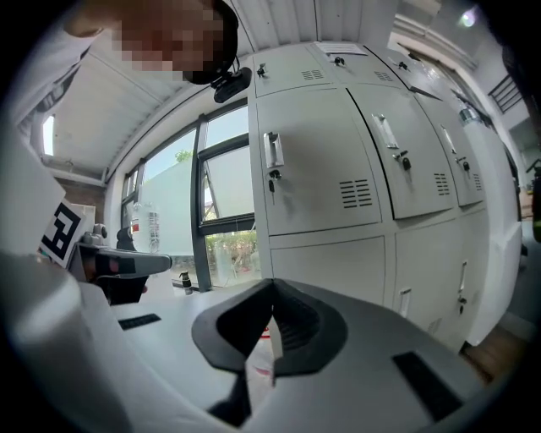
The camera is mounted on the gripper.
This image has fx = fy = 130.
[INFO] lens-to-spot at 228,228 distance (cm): 112.1
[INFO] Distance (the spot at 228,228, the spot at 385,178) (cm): 112.5
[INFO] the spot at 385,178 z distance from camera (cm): 22.9
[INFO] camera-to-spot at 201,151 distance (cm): 125.9
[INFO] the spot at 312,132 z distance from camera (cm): 27.9
